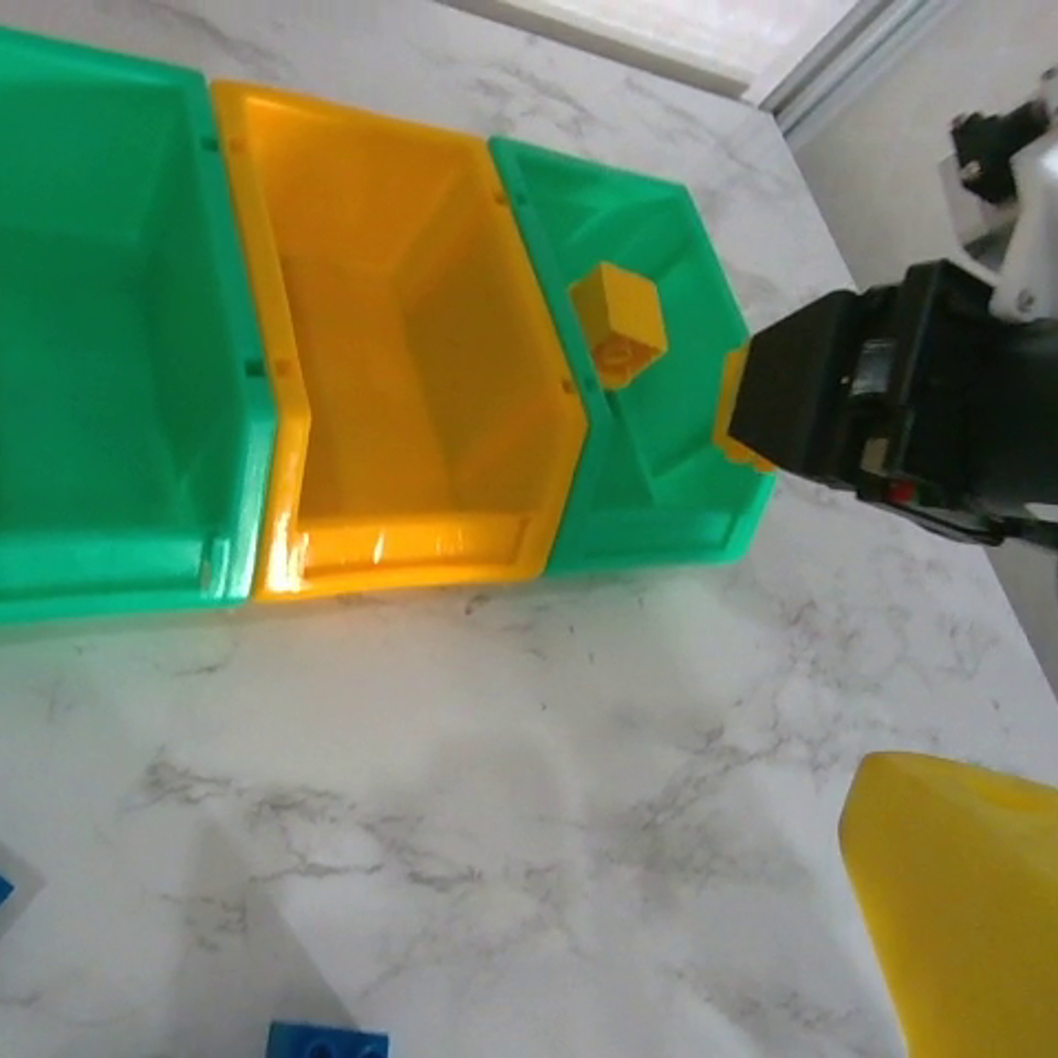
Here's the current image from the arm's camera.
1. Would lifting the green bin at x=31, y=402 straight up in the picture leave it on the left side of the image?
Yes.
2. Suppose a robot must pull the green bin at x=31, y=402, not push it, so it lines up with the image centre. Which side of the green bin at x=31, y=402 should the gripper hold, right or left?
Right.
